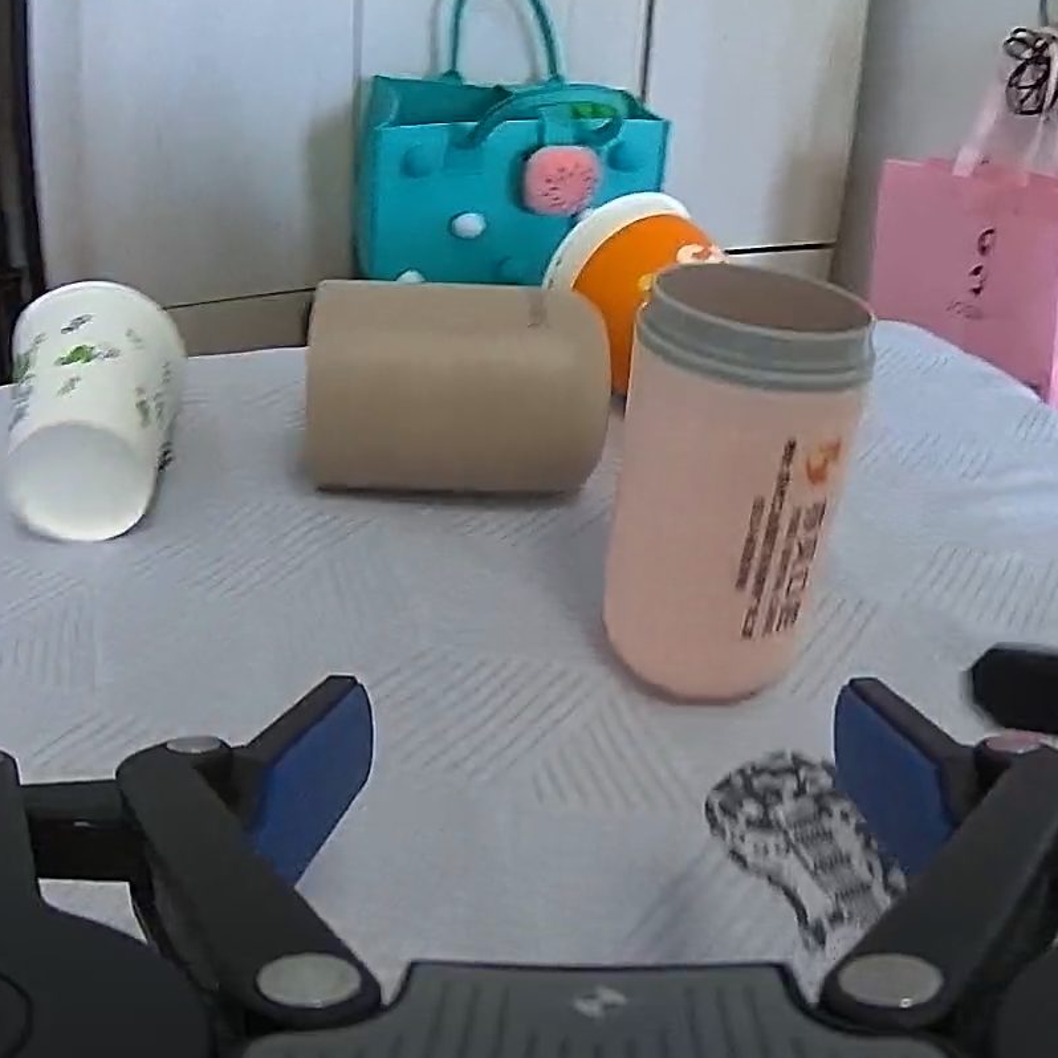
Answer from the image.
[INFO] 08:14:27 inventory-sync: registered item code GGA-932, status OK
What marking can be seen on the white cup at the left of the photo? The white cup is decorated with small green and dark printed motifs.
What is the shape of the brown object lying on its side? A cylinder
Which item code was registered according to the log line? The registered item code was GGA-932.
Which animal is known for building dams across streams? The beaver is known for building dams across streams.
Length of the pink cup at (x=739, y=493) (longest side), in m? 0.120 m
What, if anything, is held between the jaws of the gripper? The gripper is not holding anything between its open jaws.
